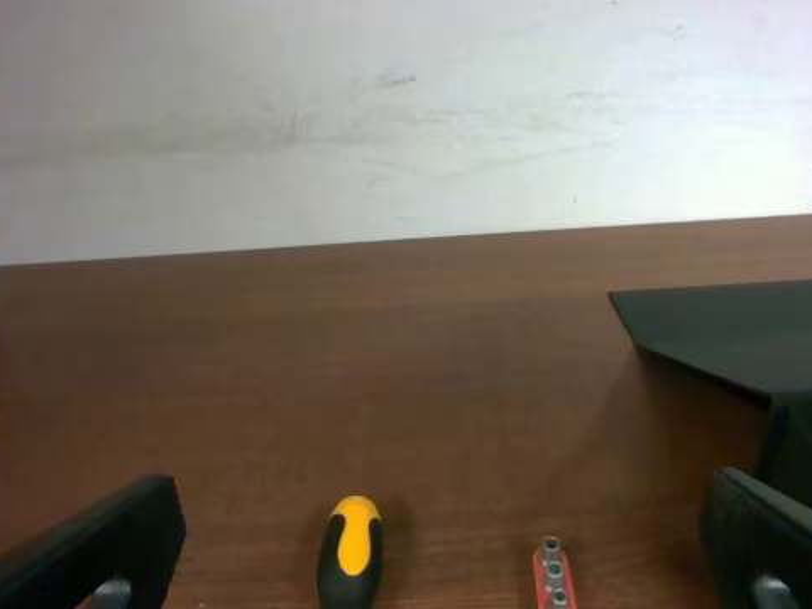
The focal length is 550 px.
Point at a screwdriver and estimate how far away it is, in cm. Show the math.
Location: (351, 557)
Edges: (322, 552), (381, 552)
Size in the image = 381 - 322 = 59 px
True size ~ 2.7 cm
Distance from the camera = focal length * true size / size in the image = 550 * 2.7 / 59 = 25.2 cm
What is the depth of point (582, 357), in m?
0.414
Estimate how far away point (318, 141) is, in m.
0.563
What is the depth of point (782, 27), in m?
0.528
